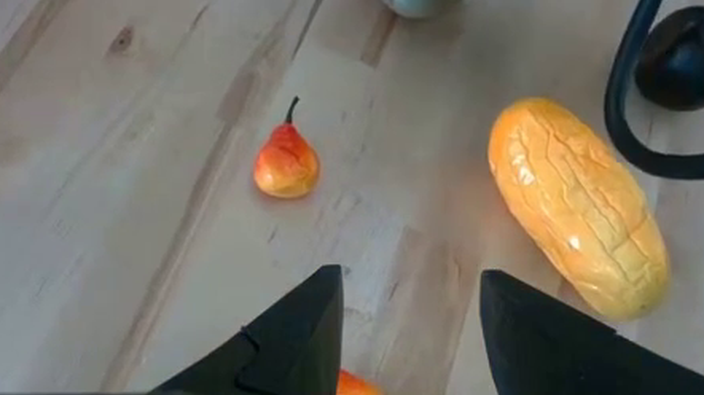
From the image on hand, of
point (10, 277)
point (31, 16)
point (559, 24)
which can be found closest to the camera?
point (10, 277)

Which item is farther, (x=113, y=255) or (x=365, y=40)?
(x=365, y=40)

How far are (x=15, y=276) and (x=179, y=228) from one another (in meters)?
0.071

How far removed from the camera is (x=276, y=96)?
0.273 metres

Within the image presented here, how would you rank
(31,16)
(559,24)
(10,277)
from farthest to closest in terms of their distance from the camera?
(559,24)
(31,16)
(10,277)

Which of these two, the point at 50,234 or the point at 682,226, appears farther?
the point at 682,226

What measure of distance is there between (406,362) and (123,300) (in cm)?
13.1

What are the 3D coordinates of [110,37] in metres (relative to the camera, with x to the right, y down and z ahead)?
(-0.125, -0.083, 0.269)

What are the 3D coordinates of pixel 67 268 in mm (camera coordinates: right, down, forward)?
(-126, 32, 231)

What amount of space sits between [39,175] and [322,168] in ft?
0.434

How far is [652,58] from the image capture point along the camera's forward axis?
0.288 metres

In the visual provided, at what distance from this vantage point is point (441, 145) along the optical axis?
0.913 ft

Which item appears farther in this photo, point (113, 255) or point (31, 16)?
point (31, 16)

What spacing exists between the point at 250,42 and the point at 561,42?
0.187m

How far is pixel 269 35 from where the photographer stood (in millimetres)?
283

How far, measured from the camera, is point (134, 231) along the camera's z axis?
24.0 cm

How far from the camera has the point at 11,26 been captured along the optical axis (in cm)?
26.3

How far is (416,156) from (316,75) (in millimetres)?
70

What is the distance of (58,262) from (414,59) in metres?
0.207

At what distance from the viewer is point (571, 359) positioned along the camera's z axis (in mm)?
68

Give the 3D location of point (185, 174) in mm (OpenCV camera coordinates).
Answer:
(-81, -11, 252)

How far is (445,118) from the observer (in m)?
0.284

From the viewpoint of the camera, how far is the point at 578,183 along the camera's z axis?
225 millimetres
